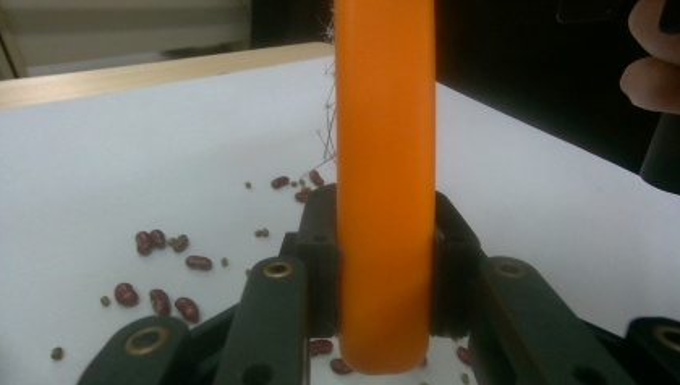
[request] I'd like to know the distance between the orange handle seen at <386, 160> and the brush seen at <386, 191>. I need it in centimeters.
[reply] 0.7 cm
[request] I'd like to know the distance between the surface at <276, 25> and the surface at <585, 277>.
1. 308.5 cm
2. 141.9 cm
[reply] 2. 141.9 cm
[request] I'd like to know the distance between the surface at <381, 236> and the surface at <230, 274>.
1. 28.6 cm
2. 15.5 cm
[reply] 2. 15.5 cm
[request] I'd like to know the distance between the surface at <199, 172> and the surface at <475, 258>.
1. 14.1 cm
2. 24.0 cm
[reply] 2. 24.0 cm
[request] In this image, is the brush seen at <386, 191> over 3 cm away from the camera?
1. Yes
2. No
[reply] 1. Yes
